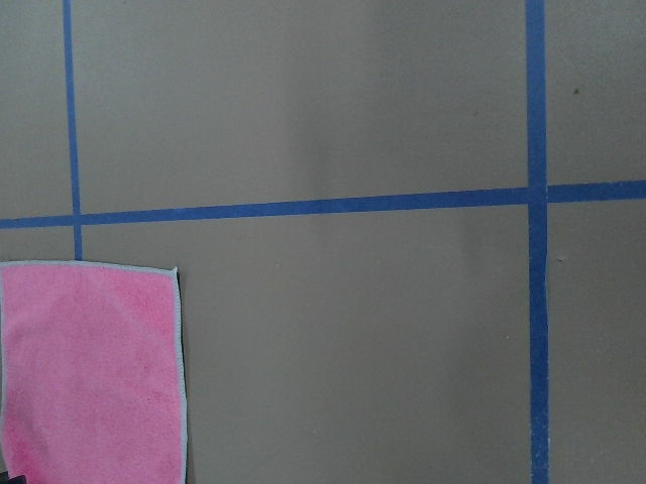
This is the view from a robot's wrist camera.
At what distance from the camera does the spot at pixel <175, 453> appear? 15.5 inches.
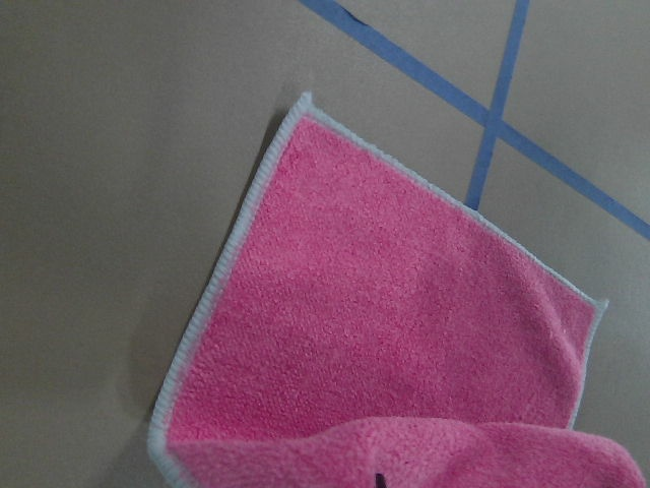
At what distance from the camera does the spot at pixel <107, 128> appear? 6.5 inches.
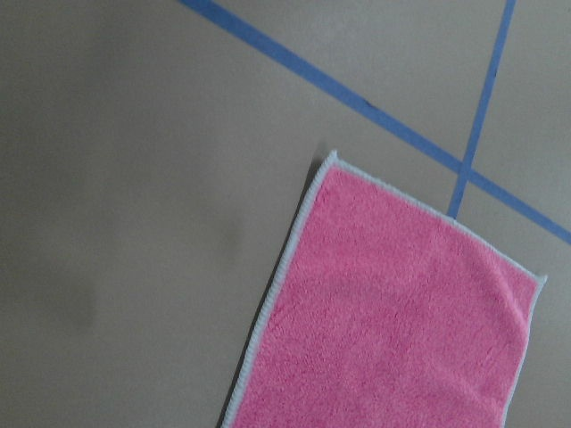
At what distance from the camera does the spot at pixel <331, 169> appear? 9.5 inches.
